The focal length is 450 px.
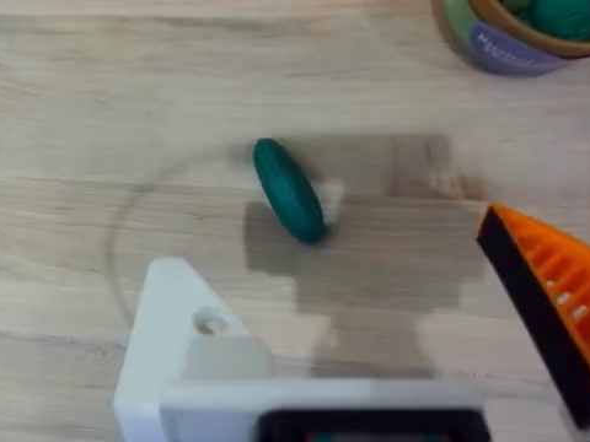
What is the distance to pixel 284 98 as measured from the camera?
378 mm

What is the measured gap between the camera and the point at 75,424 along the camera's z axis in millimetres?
370

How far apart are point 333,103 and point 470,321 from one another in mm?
206

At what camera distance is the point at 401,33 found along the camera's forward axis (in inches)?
14.89

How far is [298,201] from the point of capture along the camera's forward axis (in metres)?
0.341

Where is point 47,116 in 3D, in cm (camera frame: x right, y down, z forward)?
(-22.1, -9.4, 38.8)

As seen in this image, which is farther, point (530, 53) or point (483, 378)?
point (483, 378)

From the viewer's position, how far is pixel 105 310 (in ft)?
1.228

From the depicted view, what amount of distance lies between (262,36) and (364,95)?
0.101 meters

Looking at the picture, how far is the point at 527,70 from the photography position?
34.5cm

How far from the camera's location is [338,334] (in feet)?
1.194

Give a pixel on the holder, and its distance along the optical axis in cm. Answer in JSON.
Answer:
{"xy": [518, 47], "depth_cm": 31.3}

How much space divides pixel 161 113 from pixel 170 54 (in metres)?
0.053

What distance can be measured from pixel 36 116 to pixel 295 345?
0.304 metres

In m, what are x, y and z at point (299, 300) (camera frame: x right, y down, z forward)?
(0.003, 0.065, 0.367)

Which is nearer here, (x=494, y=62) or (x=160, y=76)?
(x=494, y=62)

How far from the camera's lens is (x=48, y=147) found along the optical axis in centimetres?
38.5

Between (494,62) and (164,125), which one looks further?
(164,125)
